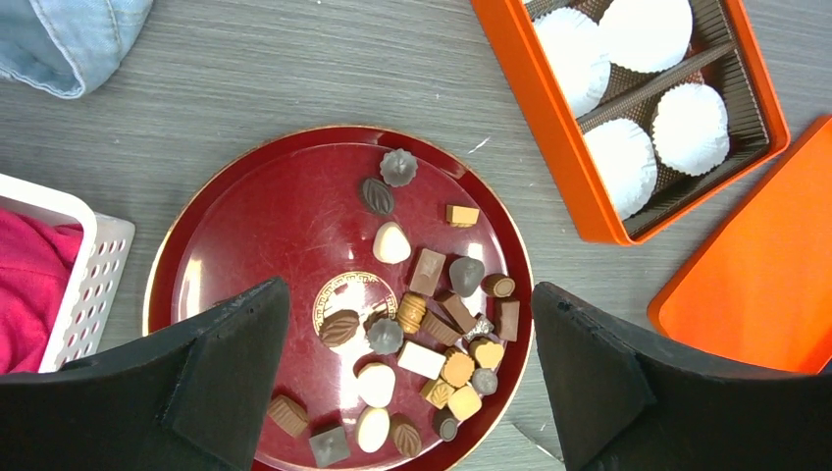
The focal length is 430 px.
1. moving the gripper 200 mm forward: do the fingertips end up past the plate at (265, 225)? True or false?
true
2. camera frame: the location of the plate at (265, 225) relative to the chocolate at (442, 329), as left/right, up/down, forward/back distances? [mm] Positive means right and up and forward.
[-141, 85, -14]
